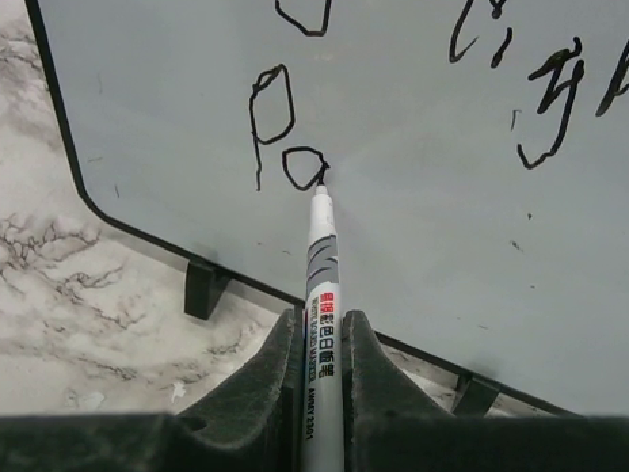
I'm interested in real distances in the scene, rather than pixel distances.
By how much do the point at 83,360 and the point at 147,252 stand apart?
2.52 inches

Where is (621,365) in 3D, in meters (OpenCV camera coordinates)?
(0.118, 0.050, 0.193)

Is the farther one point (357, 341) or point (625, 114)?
point (625, 114)

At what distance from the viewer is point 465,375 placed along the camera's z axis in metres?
0.235

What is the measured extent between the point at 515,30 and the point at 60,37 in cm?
17.5

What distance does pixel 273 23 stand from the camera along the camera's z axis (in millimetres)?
173

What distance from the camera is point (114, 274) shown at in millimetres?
292

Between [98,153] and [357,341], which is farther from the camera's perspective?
[98,153]

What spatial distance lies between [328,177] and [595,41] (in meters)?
0.100

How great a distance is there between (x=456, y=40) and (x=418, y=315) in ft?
0.386

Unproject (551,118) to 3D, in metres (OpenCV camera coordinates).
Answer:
(0.069, -0.034, 0.151)

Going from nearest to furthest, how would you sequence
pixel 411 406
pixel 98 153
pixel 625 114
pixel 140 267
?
pixel 411 406 → pixel 625 114 → pixel 98 153 → pixel 140 267

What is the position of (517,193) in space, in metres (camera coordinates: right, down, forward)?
(0.066, -0.014, 0.170)

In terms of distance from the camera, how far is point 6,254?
0.301 m

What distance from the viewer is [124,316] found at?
0.918ft

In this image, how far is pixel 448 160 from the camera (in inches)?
6.86

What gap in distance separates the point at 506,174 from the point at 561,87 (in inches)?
1.28

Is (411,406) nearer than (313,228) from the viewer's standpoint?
Yes

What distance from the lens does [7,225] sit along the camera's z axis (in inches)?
12.21

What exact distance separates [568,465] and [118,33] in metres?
0.214

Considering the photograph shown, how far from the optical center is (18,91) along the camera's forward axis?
0.360 meters

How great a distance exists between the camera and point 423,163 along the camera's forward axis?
17.9 centimetres

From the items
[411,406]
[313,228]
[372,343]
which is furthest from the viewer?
[313,228]
